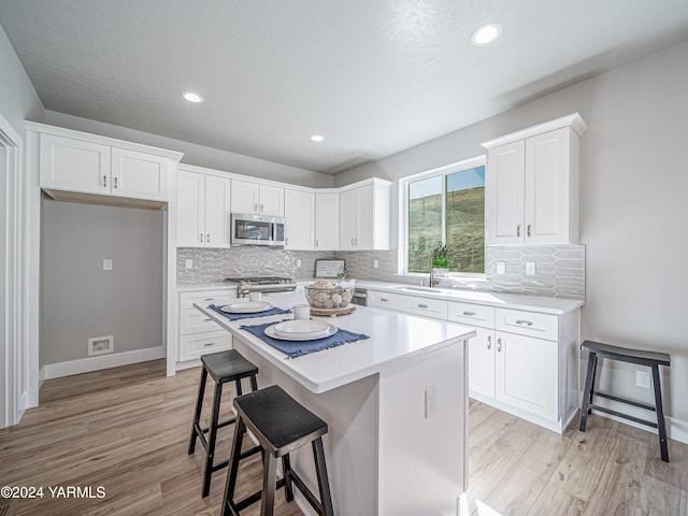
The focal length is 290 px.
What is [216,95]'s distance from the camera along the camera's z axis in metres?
2.71

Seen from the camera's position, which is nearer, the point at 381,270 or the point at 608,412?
the point at 608,412

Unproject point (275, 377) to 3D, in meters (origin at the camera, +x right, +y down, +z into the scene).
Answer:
(-0.42, 0.74, 1.81)

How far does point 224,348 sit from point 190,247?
135 centimetres

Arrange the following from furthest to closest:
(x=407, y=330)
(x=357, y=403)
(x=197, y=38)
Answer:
1. (x=197, y=38)
2. (x=407, y=330)
3. (x=357, y=403)

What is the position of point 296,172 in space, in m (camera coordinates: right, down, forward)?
(-0.81, -1.45, 4.96)

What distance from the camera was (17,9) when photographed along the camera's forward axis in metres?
1.77

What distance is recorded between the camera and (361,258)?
479 centimetres

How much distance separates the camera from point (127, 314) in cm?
346

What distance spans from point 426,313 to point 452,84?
2115 mm

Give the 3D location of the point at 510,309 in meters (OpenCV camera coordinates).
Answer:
(1.33, 0.41, 2.35)

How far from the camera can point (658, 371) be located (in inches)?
75.9

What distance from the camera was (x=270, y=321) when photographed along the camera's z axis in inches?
61.7

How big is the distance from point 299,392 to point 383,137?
312 cm

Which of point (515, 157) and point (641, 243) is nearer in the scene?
point (641, 243)

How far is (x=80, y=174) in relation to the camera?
2.69m

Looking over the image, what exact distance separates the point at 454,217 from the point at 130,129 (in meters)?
4.02

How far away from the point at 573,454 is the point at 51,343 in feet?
15.4

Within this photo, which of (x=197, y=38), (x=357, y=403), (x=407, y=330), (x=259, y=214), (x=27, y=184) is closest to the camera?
(x=357, y=403)

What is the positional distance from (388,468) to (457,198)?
3132mm

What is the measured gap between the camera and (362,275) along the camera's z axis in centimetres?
475

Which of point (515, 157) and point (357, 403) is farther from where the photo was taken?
point (515, 157)

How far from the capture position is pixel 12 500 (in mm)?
1552
